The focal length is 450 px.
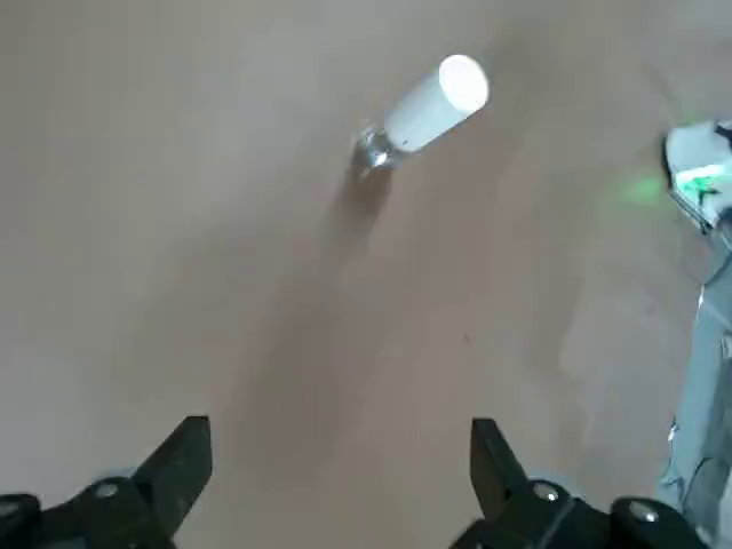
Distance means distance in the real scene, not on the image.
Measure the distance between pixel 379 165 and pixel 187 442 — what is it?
51.0cm

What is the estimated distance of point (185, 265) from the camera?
476 millimetres

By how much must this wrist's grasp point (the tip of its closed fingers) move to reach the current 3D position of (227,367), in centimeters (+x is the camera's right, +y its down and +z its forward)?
(-14.5, 4.4, 32.4)

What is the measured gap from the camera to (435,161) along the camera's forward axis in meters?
0.660

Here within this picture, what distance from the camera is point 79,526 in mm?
86

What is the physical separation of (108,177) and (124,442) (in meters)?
0.265

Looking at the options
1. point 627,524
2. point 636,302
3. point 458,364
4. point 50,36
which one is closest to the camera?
point 627,524

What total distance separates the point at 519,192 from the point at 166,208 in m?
0.542

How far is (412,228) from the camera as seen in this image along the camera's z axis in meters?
0.623

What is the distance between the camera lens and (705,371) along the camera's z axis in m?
0.922

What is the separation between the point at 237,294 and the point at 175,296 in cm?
6.4

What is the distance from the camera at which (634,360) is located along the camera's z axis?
32.13 inches

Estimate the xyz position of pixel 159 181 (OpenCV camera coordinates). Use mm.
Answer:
(-224, -107, 475)

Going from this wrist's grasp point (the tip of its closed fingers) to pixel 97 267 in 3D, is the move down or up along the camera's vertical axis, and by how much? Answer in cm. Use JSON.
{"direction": "up", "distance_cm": 6.4}

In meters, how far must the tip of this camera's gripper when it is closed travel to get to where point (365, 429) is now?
0.412

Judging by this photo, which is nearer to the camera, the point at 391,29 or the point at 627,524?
the point at 627,524

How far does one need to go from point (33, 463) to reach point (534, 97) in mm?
871

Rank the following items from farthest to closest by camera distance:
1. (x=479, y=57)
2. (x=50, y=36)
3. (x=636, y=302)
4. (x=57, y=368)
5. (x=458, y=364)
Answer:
(x=636, y=302) → (x=479, y=57) → (x=458, y=364) → (x=50, y=36) → (x=57, y=368)

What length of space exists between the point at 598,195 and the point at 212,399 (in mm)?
767

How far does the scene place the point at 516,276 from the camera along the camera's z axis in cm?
70.5

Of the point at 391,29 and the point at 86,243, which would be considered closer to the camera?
the point at 86,243

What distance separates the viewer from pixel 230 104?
524mm

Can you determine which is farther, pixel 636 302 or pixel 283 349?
pixel 636 302

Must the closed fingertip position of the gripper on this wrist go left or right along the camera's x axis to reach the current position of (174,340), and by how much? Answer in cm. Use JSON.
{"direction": "left", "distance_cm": 19.3}

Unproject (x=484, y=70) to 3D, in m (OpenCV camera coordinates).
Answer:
(0.196, -0.354, 0.741)

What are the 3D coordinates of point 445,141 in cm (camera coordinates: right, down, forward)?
(11.8, -21.3, 67.6)

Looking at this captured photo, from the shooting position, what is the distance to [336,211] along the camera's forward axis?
22.48 inches
